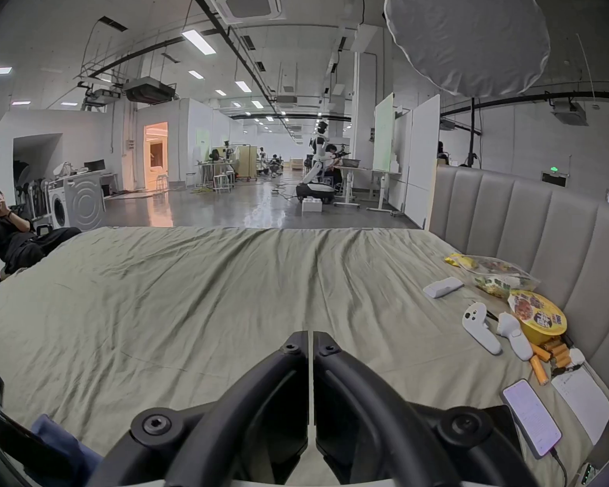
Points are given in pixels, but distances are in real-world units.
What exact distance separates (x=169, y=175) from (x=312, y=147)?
16.602 feet

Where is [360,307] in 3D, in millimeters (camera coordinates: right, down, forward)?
(125, 146, 477)

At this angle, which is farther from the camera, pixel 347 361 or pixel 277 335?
pixel 277 335

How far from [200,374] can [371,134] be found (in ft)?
19.636

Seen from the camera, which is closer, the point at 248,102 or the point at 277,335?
the point at 277,335

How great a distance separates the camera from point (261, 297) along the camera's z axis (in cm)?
50.6

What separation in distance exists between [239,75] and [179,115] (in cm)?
231.8

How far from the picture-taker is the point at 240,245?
2.614ft

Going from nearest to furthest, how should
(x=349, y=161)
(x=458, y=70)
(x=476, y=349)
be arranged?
(x=476, y=349)
(x=458, y=70)
(x=349, y=161)

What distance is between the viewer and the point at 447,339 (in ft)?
1.187

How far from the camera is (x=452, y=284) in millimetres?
529

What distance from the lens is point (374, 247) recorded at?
825 mm

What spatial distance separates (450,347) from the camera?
13.39 inches

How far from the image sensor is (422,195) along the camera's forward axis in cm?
261.8

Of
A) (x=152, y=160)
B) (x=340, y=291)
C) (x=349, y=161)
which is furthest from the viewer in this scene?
(x=152, y=160)

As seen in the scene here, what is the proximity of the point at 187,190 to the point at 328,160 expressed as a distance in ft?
13.895

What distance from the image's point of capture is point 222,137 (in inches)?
264.25

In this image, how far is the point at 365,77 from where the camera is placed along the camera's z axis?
4.646m

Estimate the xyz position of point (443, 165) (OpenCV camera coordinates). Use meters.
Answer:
(0.673, -0.379, 0.885)

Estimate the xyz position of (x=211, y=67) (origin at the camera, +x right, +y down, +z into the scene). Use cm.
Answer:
(-307.4, -565.7, 522.5)

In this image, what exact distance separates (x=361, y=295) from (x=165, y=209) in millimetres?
4445

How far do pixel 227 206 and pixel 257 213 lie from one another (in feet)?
2.909

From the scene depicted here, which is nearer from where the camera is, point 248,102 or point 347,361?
point 347,361
